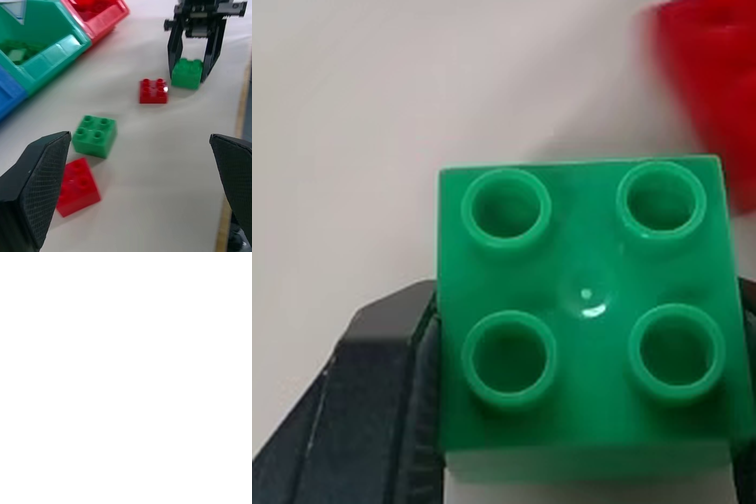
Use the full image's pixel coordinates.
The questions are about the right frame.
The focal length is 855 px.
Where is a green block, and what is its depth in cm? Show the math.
Location: (597, 302)
Edge pixels: (443, 327), (742, 312)
Span in pixels = √((742 - 443)² + (327 - 312)²) = 299 px
Real span ≈ 3.0 cm
Distance from the camera = focal length × real span / span in pixels = 855 × 3.0 / 299 = 8.6 cm
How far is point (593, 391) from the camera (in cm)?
8.2
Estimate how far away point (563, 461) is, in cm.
8.5
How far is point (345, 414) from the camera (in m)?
0.069
